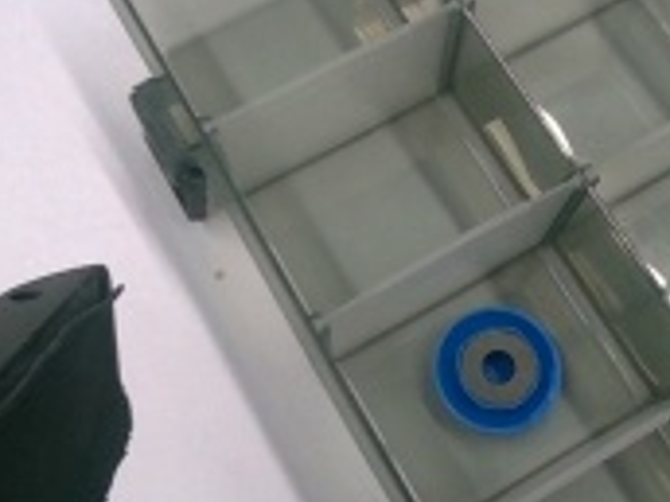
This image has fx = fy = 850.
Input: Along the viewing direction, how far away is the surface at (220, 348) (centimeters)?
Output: About 20.7 centimeters
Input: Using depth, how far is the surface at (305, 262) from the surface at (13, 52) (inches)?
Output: About 3.9 inches
